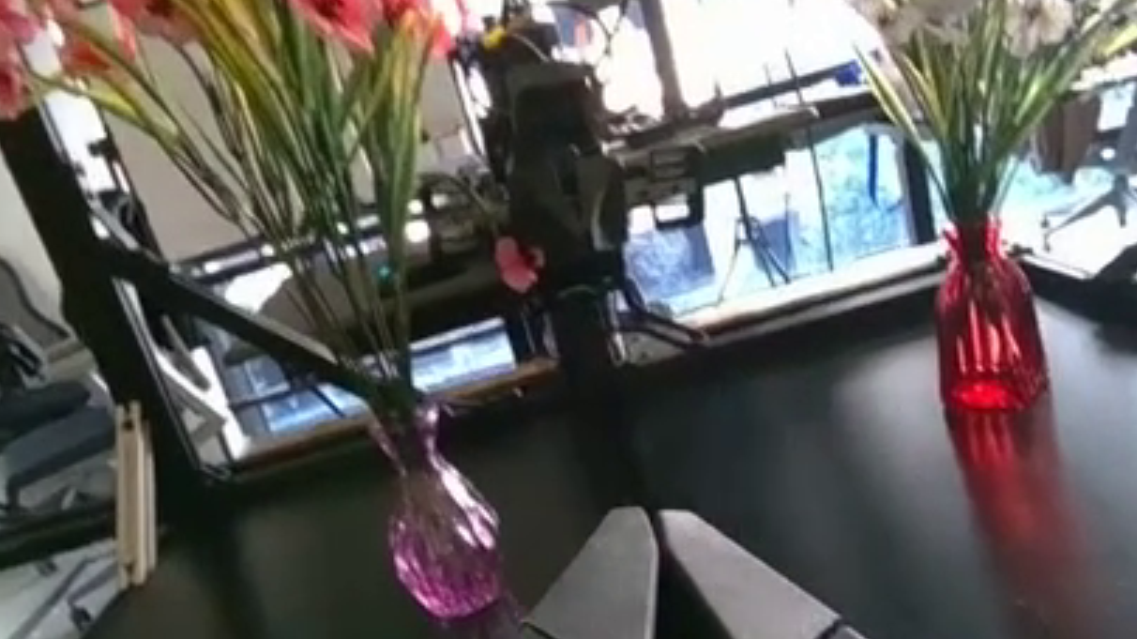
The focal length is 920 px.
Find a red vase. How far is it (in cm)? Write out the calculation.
Position in the image: (992, 344)
Edge pixels: (985, 223), (996, 409)
Span in pixels = √((996 - 985)² + (409 - 223)²) = 186 px
Physical span ≈ 11.2 cm
Distance from the camera = focal length × physical span / span in pixels = 920 × 11.2 / 186 = 55.4 cm
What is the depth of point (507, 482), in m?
0.655
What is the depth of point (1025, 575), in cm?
39.5
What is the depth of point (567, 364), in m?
0.765
